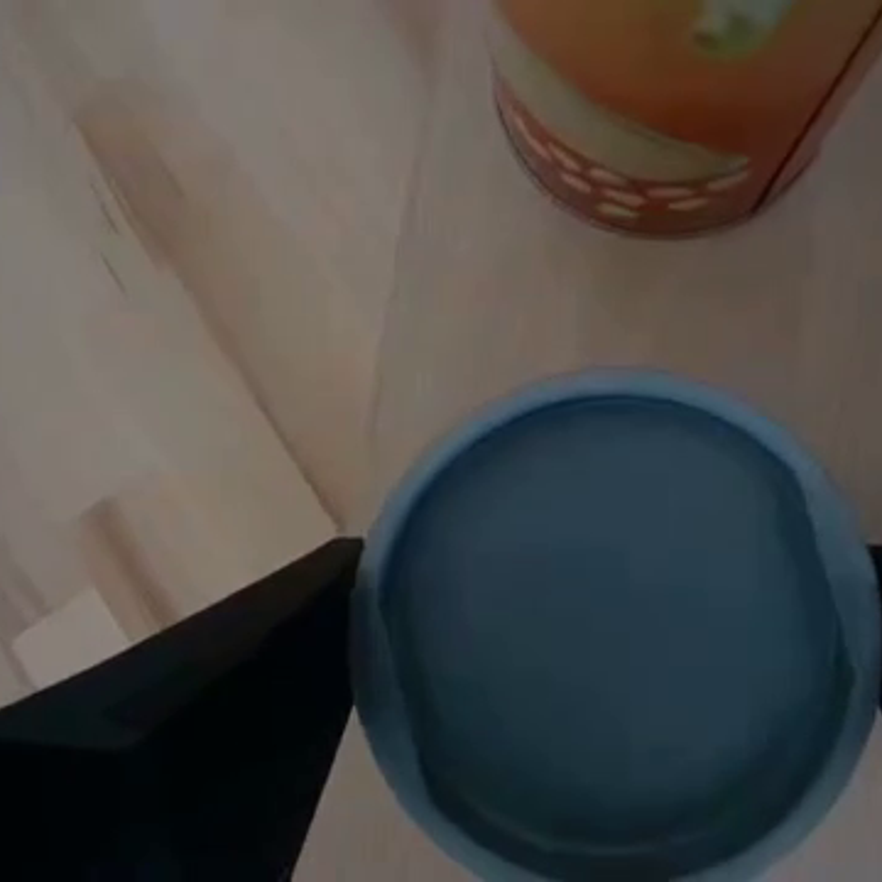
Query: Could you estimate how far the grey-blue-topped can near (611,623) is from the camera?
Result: Around 0.100 m.
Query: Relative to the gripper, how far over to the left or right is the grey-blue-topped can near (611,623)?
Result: Left 0.003 m.
